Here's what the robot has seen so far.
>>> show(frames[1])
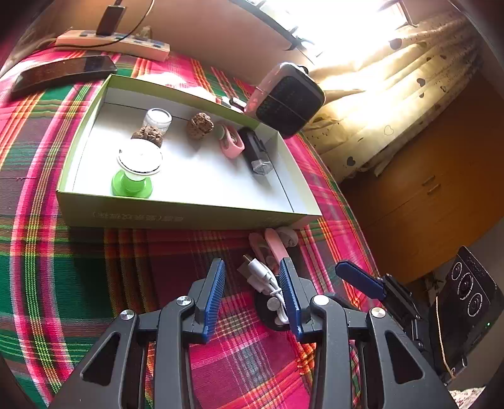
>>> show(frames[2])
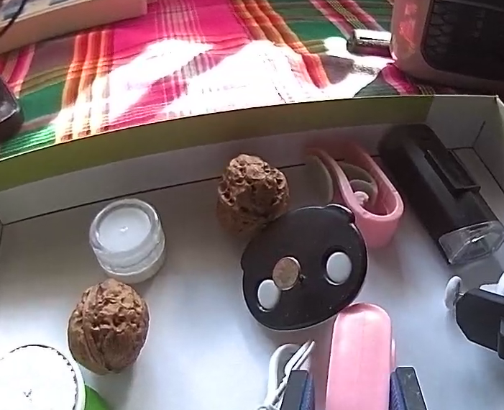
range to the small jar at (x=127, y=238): 0.153 meters.
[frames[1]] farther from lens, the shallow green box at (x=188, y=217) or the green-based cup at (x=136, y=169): The shallow green box.
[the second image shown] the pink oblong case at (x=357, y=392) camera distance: 0.107 meters.
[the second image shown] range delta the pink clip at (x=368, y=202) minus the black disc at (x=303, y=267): 0.030 meters.
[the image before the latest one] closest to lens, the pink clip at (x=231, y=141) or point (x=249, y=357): Point (x=249, y=357).
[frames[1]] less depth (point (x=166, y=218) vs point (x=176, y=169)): Point (x=166, y=218).
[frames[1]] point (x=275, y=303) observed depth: 0.138 meters.
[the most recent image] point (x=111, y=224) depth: 0.157 meters.
